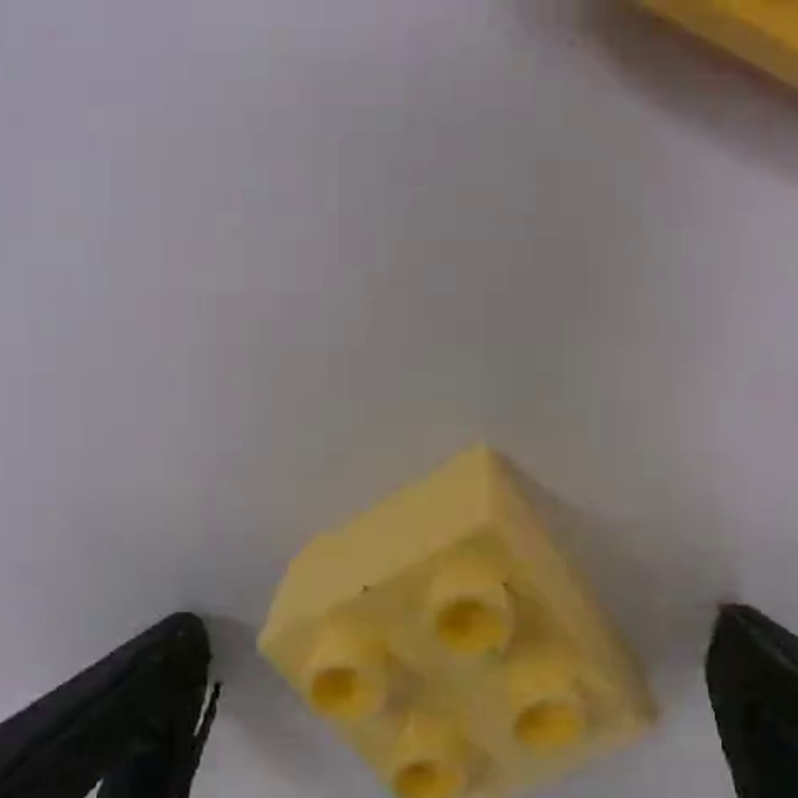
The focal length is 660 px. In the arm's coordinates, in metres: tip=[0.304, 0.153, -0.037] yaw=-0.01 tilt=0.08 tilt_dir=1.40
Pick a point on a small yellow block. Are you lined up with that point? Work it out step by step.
Small yellow block: pixel (456, 649)
Going straight down, the gripper lands at: (462, 645)
Gap right in the image ≈ -0.001 m
Gap up in the image ≈ 0.016 m
Image right, in the arm's axes = (cos(yaw), sin(yaw)) = (cos(-0.01), sin(-0.01)) = (1.000, -0.010)
Image up, in the arm's axes = (-sin(yaw), cos(yaw)) = (0.010, 1.000)
Move = gap right × image right + gap up × image up = -0.001 × (1.000, -0.010) + 0.016 × (0.010, 1.000) = (-0.001, 0.016) m
Target = tip + move = (0.304, 0.153) + (-0.001, 0.016) = (0.303, 0.169) m
Length of the move = √((-0.001)² + 0.016²) = 0.016 m
Lined up (within 0.02 m)? 0.016 < 0.02, so yes
